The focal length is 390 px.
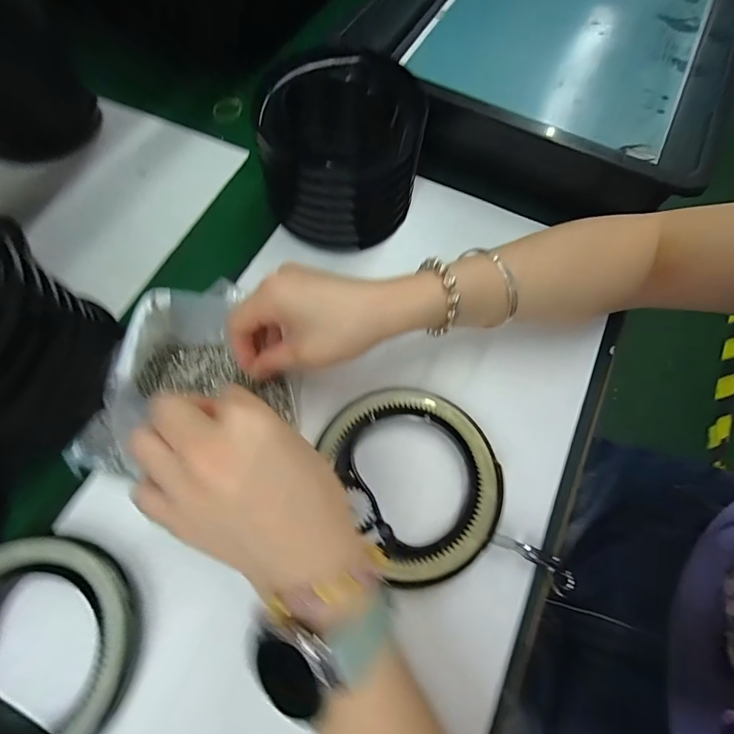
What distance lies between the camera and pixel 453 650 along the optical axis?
248mm

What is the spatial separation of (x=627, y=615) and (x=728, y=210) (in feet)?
1.013

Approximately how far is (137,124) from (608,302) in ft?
1.681

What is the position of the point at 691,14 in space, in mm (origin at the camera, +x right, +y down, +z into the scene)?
(430, -466, 519)

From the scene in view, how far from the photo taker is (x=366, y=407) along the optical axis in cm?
29.1

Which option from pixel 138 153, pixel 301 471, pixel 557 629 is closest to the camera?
pixel 301 471

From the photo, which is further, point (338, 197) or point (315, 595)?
point (338, 197)

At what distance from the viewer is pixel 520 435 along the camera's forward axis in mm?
332

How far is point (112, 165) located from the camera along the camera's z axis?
1.376 ft

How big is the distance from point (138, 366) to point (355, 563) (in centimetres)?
18.2

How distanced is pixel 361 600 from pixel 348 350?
0.435 feet

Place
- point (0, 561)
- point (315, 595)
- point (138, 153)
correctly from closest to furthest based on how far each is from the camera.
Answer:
point (315, 595) → point (0, 561) → point (138, 153)

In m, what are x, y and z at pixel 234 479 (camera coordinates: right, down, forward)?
(-0.058, 0.049, 0.170)

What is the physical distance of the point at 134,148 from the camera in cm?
42.7

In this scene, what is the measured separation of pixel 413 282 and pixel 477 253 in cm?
5.6

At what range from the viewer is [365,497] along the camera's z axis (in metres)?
0.266

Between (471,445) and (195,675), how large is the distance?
0.781 ft

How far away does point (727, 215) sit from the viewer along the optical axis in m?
0.248

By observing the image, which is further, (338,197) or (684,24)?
(684,24)

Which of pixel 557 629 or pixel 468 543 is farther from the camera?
pixel 557 629

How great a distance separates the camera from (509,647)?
252 mm

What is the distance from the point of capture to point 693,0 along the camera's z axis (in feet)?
1.742

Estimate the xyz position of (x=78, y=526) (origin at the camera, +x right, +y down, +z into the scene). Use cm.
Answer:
(-19.1, 10.6, 25.9)
